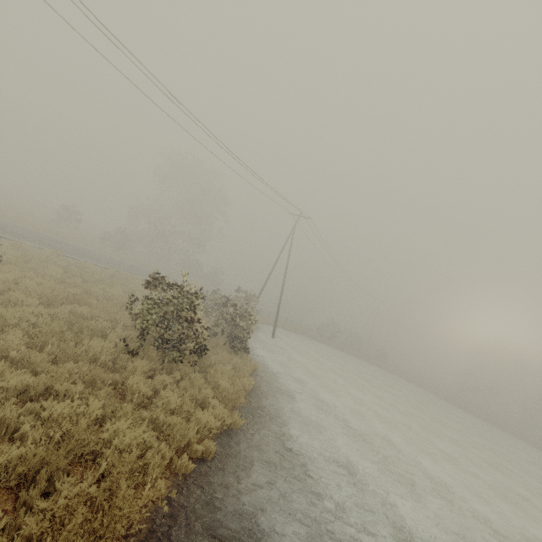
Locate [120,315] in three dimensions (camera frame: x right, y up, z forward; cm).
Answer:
(-594, -176, 1071)

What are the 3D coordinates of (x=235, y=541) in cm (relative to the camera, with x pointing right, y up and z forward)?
(-58, -433, 434)

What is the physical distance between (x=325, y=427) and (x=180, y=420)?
263 inches

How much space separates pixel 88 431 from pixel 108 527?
4.83 ft

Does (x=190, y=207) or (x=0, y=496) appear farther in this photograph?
(x=190, y=207)

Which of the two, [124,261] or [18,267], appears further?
[124,261]

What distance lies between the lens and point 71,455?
4309 mm

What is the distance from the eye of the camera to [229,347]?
43.7ft

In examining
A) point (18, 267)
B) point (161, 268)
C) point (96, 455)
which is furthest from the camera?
point (161, 268)

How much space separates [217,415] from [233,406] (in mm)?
1882

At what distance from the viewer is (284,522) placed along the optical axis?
5.16m

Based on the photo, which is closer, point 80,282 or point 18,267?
point 18,267

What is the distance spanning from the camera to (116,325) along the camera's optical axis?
9828 mm

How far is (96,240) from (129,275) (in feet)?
71.6

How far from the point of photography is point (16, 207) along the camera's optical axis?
3262cm

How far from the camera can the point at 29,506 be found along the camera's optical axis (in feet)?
11.1

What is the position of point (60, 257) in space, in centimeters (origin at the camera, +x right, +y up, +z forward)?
(-1275, 80, 1642)

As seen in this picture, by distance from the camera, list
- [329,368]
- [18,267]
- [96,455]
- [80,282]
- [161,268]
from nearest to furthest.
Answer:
[96,455], [18,267], [80,282], [329,368], [161,268]

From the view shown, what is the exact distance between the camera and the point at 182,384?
759 cm

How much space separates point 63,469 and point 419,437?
18.0 metres

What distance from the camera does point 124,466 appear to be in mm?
4059
